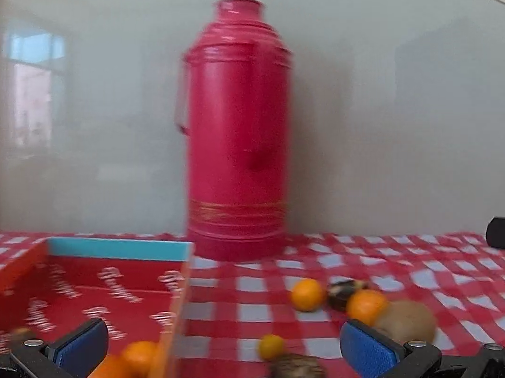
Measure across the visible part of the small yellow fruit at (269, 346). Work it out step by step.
True span ~ 2.3 cm
Endpoints: (257, 353), (283, 339)
Span in the image = sqrt((283 - 257)**2 + (353 - 339)**2) = 30 px
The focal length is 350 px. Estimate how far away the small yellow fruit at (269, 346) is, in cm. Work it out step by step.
Distance from the camera = focal length * true span / span in the image = 350 * 2.3 / 30 = 26.8 cm
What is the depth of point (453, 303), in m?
0.331
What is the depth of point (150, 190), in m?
0.607
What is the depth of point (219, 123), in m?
0.429
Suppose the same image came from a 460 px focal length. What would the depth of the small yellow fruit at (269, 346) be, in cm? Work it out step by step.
Distance from the camera = focal length * true span / span in the image = 460 * 2.3 / 30 = 35.3 cm
